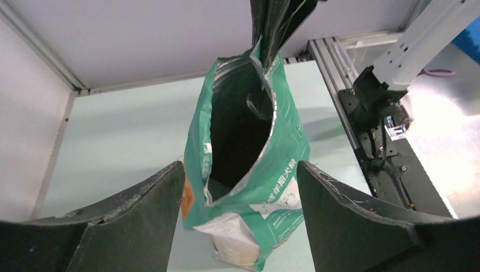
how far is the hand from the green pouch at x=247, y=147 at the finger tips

I estimate 10.8 centimeters.

